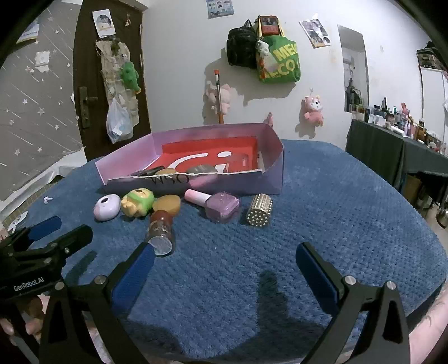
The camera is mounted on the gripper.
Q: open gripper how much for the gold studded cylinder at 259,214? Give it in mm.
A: Close to 23 mm.
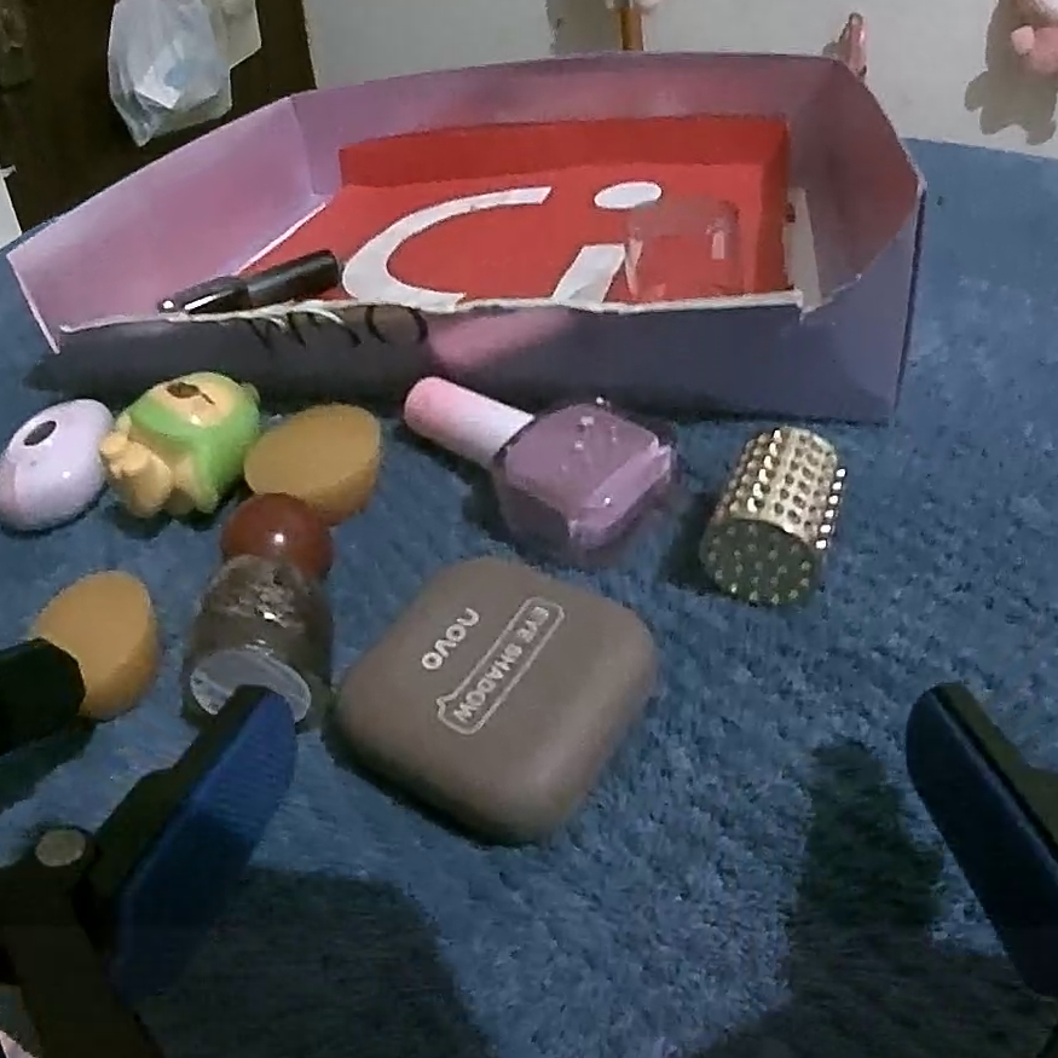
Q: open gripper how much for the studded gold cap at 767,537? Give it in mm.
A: Close to 23 mm.
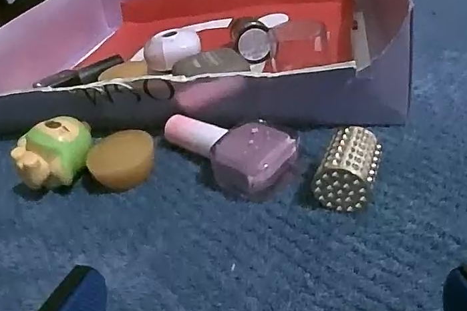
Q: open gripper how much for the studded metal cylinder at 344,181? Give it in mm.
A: Close to 24 mm.
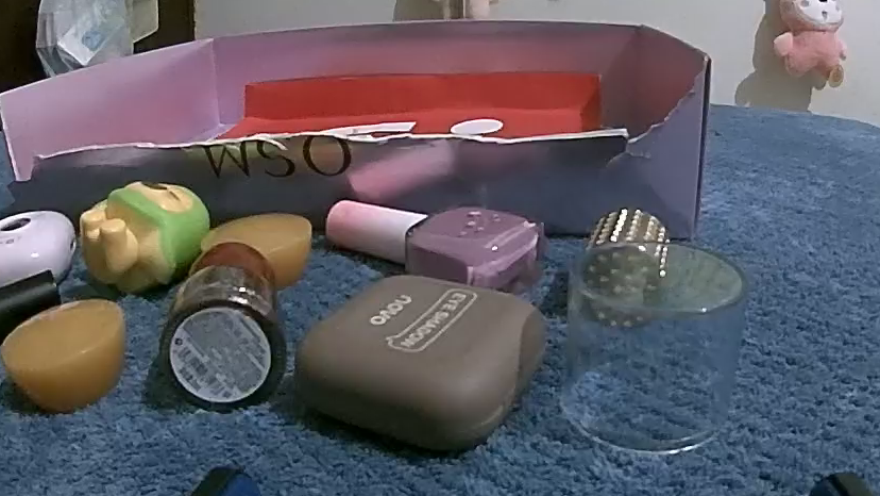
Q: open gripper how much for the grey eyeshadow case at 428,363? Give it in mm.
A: Close to 49 mm.
